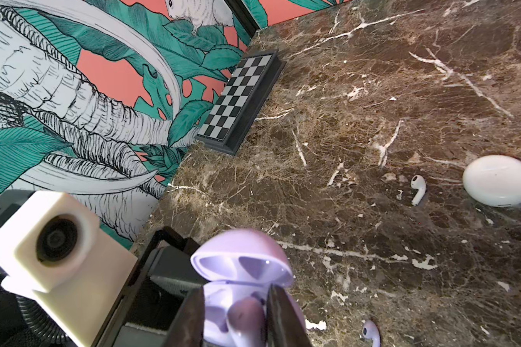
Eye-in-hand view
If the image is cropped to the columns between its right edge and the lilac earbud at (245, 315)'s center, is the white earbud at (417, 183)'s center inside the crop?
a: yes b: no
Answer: a
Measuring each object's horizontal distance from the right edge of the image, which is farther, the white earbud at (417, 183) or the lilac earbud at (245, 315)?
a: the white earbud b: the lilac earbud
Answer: b
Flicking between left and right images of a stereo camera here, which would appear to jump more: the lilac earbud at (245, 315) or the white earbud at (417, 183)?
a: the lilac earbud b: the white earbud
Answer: a
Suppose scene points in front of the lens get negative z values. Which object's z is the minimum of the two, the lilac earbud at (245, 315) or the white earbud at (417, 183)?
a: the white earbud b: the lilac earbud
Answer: a
